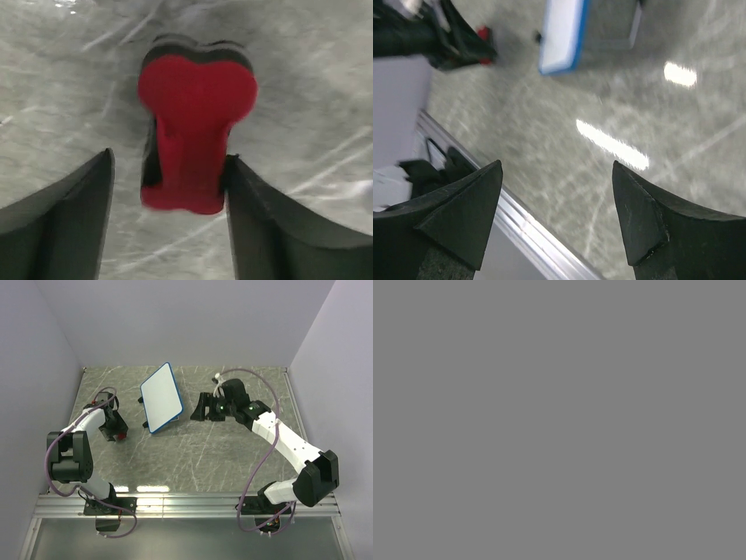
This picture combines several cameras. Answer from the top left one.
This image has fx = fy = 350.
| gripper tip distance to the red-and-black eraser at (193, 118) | 3.6 centimeters |
